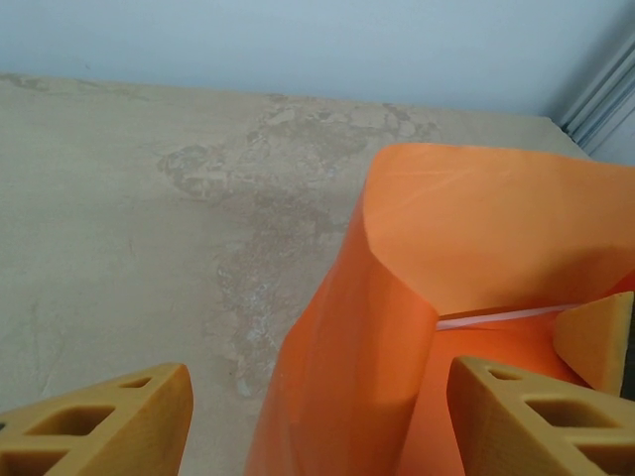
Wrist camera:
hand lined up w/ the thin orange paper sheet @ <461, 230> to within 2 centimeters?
no
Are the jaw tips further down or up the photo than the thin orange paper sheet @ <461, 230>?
down
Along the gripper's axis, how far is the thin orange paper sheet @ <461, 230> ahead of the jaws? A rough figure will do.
6 centimeters
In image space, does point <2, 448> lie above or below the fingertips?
below
